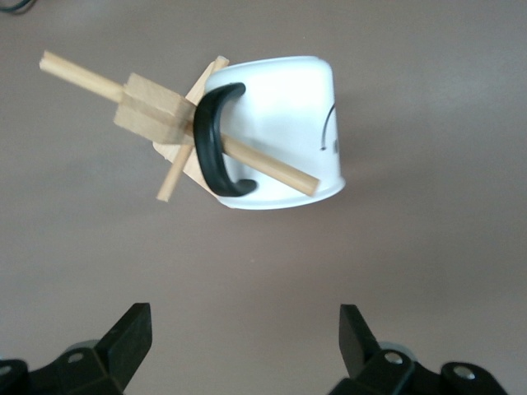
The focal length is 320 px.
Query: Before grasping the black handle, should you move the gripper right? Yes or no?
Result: no
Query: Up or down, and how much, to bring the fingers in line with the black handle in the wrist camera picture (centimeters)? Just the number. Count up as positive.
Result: +9
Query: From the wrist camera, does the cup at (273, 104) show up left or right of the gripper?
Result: right
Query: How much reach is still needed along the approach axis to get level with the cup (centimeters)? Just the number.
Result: 3
